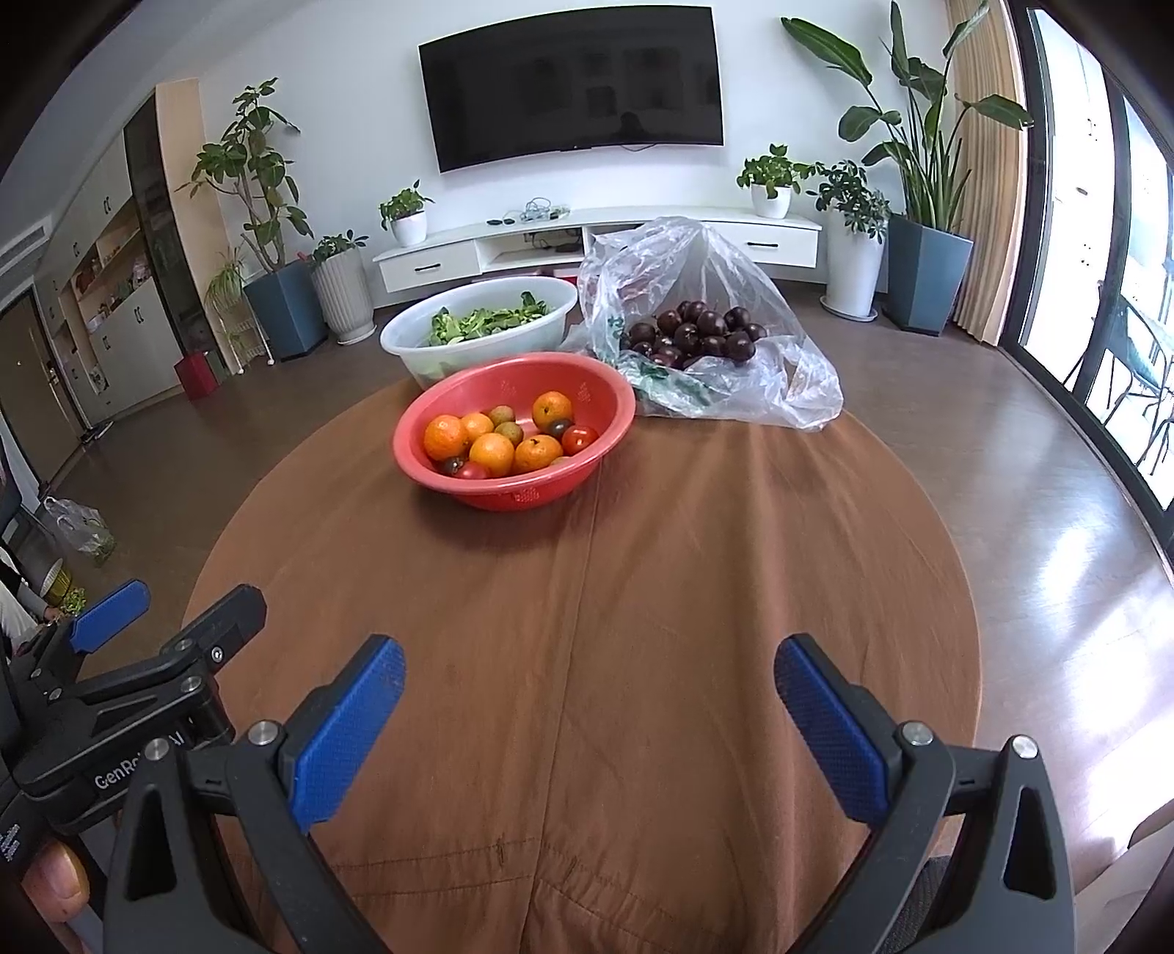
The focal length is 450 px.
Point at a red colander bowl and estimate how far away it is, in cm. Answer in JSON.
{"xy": [601, 395], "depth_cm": 38.0}
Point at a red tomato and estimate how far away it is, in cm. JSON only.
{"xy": [577, 435], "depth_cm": 35.6}
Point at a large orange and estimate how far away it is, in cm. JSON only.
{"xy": [491, 448], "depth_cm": 35.1}
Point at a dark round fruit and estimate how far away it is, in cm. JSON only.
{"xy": [642, 332], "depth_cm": 46.8}
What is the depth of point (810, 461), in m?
0.35
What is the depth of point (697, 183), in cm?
169.3
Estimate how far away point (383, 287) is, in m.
2.09
